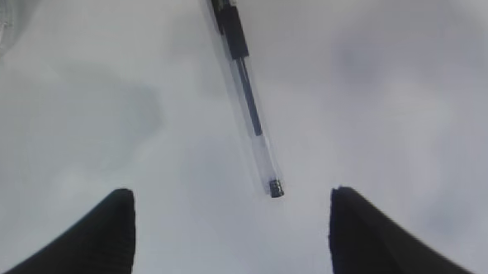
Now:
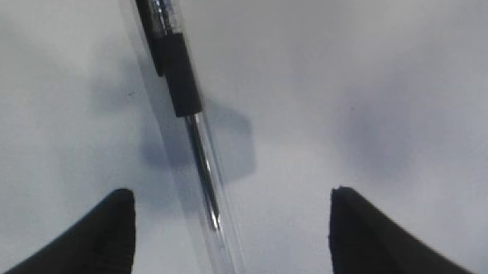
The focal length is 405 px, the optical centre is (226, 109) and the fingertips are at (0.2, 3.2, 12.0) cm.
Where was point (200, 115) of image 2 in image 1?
[247, 58]
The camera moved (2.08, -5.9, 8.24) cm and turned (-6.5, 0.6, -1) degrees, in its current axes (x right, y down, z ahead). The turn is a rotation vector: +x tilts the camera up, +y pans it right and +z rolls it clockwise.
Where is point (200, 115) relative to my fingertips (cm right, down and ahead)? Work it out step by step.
Same point in image 1: (247, 58)
Lens distortion: small
Without the rotation = (247, 58) rotated by (6.5, -0.6, 1) degrees = (244, 11)
Disparity in y = 11 - 115 = -104 px
Pixels from centre = 11 - 109 = -98 px
Depth = (focal length * move down - pixels from centre * move ahead) / disparity = (405 * (-5.9) - (-98) * 8.24) / (-104) = (-2389.5 - (-807.52)) / (-104) = -1581.98 / (-104) = 15.2 cm
Right of the camera = (x - centre x) * depth / focal length = (200 - 226) * 15.2 / 405 = -1.0 cm
Down from the camera = (y - centre y) * depth / focal length = (115 - 109) * 15.2 / 405 = 0.2 cm
From the fingertips = (right, down, depth) - fingertips = (-1.0, 0.2, 15.2) - (0.2, 3.2, 12.0) = (-1.2, -3.0, 3.2) cm
Would the fingertips close on that exact spot? no
